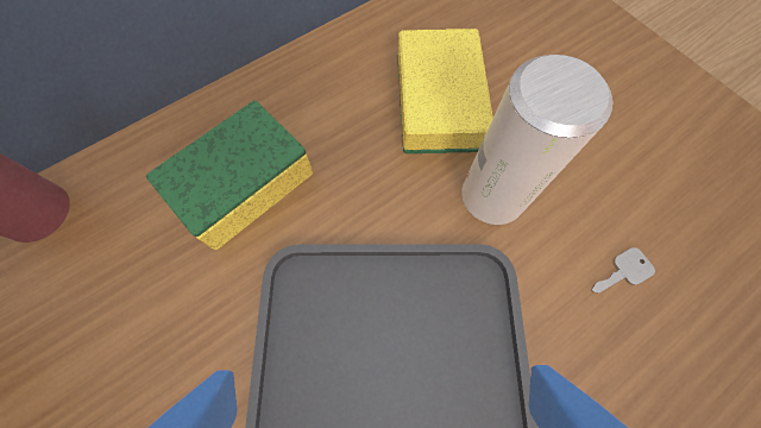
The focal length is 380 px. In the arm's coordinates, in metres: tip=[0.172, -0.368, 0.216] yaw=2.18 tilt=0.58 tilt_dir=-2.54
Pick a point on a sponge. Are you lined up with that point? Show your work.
Sponge: pixel (231, 175)
Where the gripper would land: (381, 374)
Error right in the picture: about -0.108 m
Error up in the picture: about 0.139 m
Picture right, in the arm's axes = (cos(yaw), sin(yaw)) = (cos(2.18), sin(2.18)) = (-0.572, 0.820)
Picture up, in the arm's axes = (-sin(yaw), cos(yaw)) = (-0.820, -0.572)
Move = error right * picture right + error up * picture up = -0.108 * (-0.572, 0.820) + 0.139 * (-0.820, -0.572) = (-0.052, -0.168) m
Target = tip + move = (0.172, -0.368) + (-0.052, -0.168) = (0.120, -0.536) m
Length of the move = sqrt((-0.052)^2 + (-0.168)^2) = 0.176 m
Lined up (within 0.02 m)? 0.176 >= 0.02, so no
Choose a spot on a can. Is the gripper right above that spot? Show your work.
Can: pixel (535, 134)
Where the gripper would land: (381, 374)
Error right in the picture: about 0.081 m
Error up in the picture: about 0.114 m
Picture right, in the arm's axes = (cos(yaw), sin(yaw)) = (cos(2.18), sin(2.18)) = (-0.572, 0.820)
Picture up, in the arm's axes = (-sin(yaw), cos(yaw)) = (-0.820, -0.572)
Move = error right * picture right + error up * picture up = 0.081 * (-0.572, 0.820) + 0.114 * (-0.820, -0.572) = (-0.140, 0.001) m
Target = tip + move = (0.172, -0.368) + (-0.140, 0.001) = (0.032, -0.367) m
Length of the move = sqrt((-0.140)^2 + 0.001^2) = 0.140 m
Lined up (within 0.02 m)? 0.140 >= 0.02, so no
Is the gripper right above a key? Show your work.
Key: pixel (627, 270)
Where the gripper would land: (381, 374)
Error right in the picture: about 0.191 m
Error up in the picture: about 0.071 m
Picture right, in the arm's axes = (cos(yaw), sin(yaw)) = (cos(2.18), sin(2.18)) = (-0.572, 0.820)
Picture up, in the arm's axes = (-sin(yaw), cos(yaw)) = (-0.820, -0.572)
Move = error right * picture right + error up * picture up = 0.191 * (-0.572, 0.820) + 0.071 * (-0.820, -0.572) = (-0.167, 0.116) m
Target = tip + move = (0.172, -0.368) + (-0.167, 0.116) = (0.005, -0.252) m
Length of the move = sqrt((-0.167)^2 + 0.116^2) = 0.203 m
Lined up (within 0.02 m)? 0.203 >= 0.02, so no
